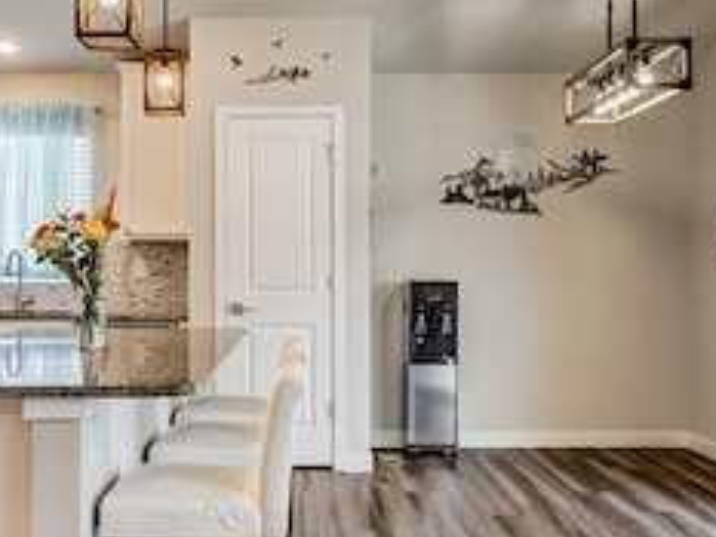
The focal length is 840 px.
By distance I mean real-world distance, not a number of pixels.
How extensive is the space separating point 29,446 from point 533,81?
447 centimetres

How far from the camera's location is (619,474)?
4856 millimetres

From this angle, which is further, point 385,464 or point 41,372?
point 385,464

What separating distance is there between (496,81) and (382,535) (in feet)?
10.8

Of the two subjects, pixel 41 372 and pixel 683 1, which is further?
pixel 683 1

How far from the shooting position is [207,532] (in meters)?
2.18

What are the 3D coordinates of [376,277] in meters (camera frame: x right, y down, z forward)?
(0.15, 0.07, 5.76)

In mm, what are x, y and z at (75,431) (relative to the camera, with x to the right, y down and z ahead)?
(-675, 397, 2077)

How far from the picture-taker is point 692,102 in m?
5.52

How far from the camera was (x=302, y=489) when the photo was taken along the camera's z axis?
455 centimetres

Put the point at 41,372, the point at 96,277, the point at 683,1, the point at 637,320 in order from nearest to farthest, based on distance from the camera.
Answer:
the point at 41,372, the point at 96,277, the point at 683,1, the point at 637,320

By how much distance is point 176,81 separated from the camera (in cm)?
354

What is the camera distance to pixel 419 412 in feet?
17.6

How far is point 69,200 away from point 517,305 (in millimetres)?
3061

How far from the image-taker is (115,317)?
545 cm

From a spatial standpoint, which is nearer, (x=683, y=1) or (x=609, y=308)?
(x=683, y=1)

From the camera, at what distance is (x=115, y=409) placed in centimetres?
248

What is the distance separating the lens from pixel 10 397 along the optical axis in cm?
201

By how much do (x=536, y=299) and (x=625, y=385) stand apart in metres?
0.85

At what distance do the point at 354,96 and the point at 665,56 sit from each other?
2085 mm

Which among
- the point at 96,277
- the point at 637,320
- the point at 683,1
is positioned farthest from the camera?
the point at 637,320

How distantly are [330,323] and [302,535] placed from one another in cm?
146

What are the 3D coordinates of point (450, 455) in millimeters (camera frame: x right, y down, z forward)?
(617, 1217, 5367)
